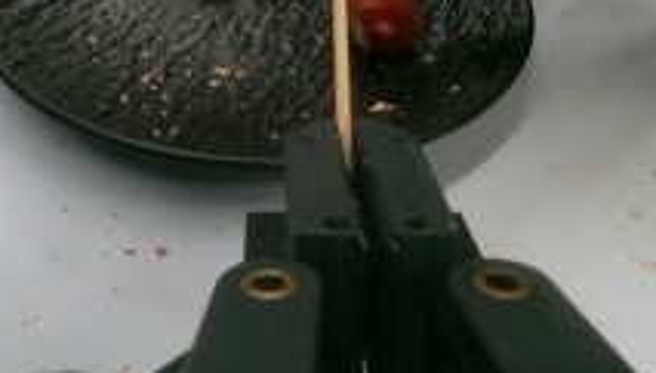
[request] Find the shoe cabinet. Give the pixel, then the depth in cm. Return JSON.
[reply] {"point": null, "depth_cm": null}
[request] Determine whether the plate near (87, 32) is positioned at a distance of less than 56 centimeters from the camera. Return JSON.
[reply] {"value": true}
